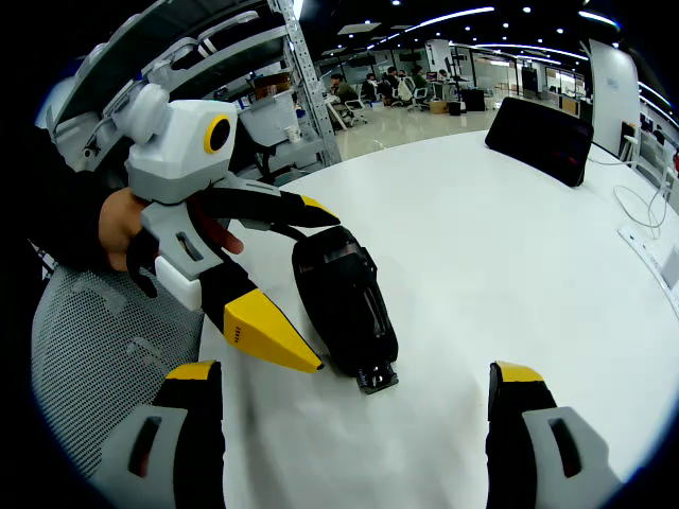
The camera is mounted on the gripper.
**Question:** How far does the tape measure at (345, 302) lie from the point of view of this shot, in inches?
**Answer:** About 4.7 inches.

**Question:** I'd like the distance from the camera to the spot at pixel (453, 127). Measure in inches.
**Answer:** That's 103.0 inches.

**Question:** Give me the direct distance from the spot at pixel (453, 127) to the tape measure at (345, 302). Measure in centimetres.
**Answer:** approx 352.5 centimetres

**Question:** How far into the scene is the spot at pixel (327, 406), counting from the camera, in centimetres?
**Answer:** Close to 13.7 centimetres.

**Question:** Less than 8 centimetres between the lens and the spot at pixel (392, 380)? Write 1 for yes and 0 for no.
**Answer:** 0

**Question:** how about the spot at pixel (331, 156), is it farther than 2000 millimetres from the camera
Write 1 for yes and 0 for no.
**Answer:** 0

